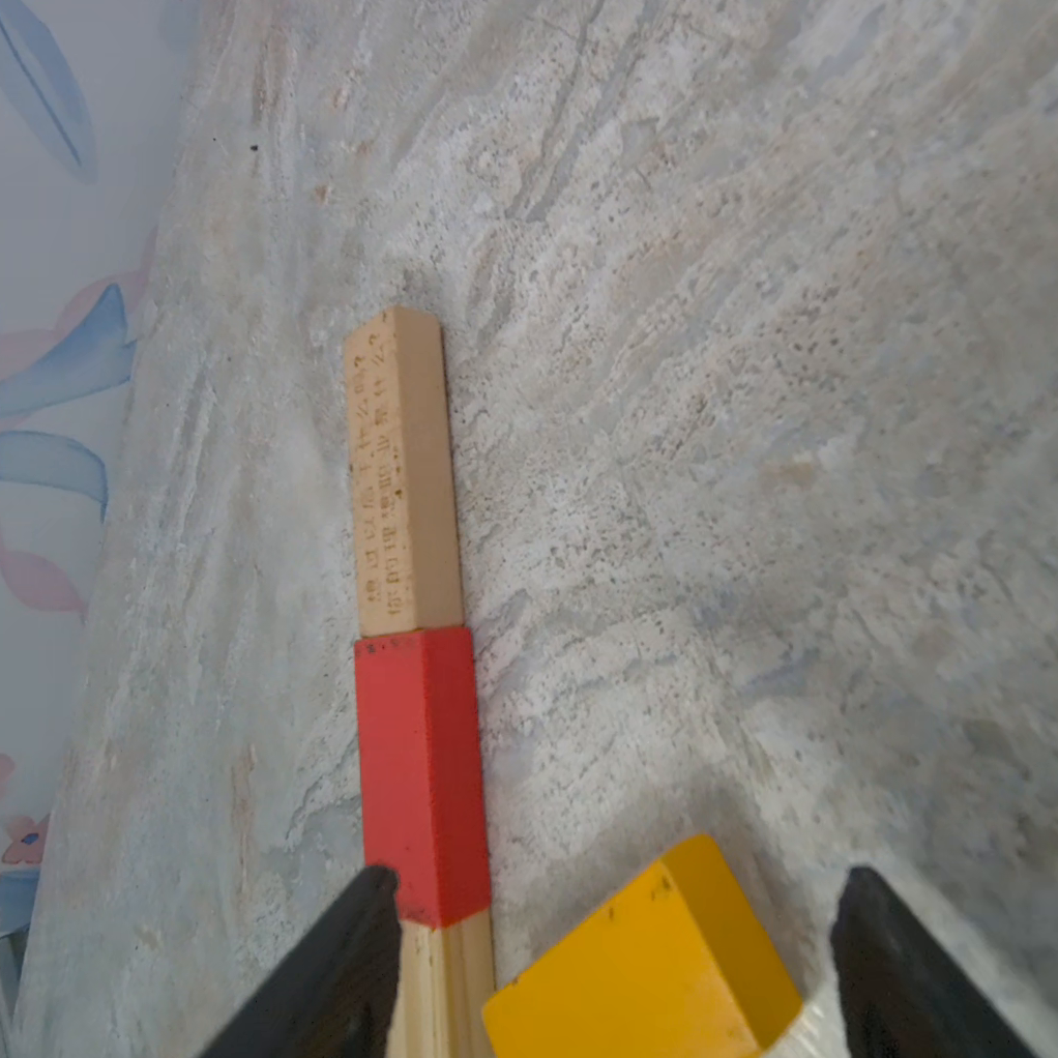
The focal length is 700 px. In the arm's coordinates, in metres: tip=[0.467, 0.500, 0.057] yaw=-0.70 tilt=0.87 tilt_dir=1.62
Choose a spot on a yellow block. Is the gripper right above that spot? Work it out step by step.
Yellow block: at (642, 997)
Going straight down, the gripper lands at: (751, 840)
Offset right in the image ≈ -0.013 m
Offset up in the image ≈ -0.022 m
Image right, in the arm's axes = (cos(yaw), sin(yaw)) = (cos(-0.70), sin(-0.70)) = (0.765, -0.644)
Image up, in the arm's axes = (-sin(yaw), cos(yaw)) = (0.644, 0.765)
Move = offset right * image right + offset up * image up = -0.013 * (0.765, -0.644) + (-0.022) * (0.644, 0.765) = (-0.024, -0.008) m
Target = tip + move = (0.467, 0.500) + (-0.024, -0.008) = (0.443, 0.492) m
Distance to move = sqrt((-0.024)^2 + (-0.008)^2) = 0.025 m
Lined up (within 0.02 m)? 0.025 >= 0.02, so no
